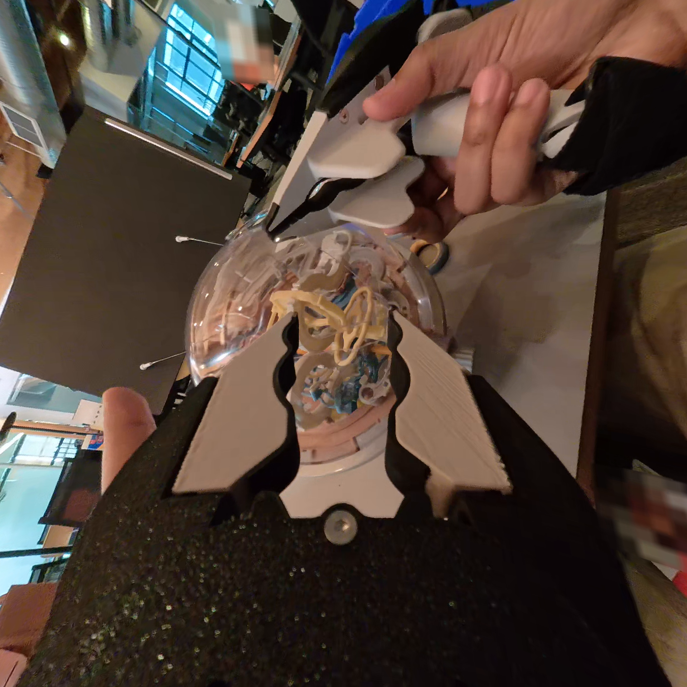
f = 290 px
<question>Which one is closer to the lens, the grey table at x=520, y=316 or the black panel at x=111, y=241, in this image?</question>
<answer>The grey table</answer>
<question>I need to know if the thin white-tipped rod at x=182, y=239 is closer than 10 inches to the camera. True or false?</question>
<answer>False</answer>
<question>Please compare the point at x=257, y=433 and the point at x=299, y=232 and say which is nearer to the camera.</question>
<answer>The point at x=257, y=433</answer>
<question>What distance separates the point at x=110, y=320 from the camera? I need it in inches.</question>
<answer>19.8 inches</answer>
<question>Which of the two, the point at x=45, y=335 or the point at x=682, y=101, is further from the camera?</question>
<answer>The point at x=45, y=335</answer>
